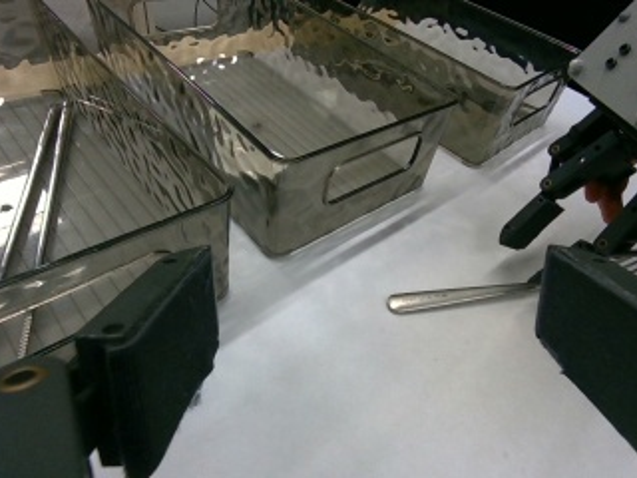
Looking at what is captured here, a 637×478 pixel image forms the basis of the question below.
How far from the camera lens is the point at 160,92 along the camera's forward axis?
301 millimetres

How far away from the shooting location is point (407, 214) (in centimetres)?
31.8

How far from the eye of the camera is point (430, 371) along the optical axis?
0.230 metres

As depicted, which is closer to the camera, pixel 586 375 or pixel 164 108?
pixel 586 375

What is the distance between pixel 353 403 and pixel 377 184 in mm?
142

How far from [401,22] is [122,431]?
0.563 m

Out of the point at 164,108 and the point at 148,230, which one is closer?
the point at 148,230

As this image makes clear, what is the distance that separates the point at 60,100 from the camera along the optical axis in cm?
35.7

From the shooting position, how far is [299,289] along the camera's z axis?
0.846 ft

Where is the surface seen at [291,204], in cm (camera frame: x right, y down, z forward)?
(-1.4, -1.9, 24.1)

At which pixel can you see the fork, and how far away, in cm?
(460, 295), 26.9 cm

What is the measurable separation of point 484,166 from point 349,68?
14.6 centimetres

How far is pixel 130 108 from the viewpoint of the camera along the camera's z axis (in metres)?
0.251

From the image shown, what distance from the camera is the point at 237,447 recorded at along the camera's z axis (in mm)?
194

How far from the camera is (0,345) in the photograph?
211mm

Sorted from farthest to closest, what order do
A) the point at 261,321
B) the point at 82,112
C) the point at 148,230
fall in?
the point at 82,112
the point at 261,321
the point at 148,230

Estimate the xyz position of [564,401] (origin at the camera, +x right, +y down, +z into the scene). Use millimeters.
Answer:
(134, 89, 227)

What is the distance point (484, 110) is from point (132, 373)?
339mm
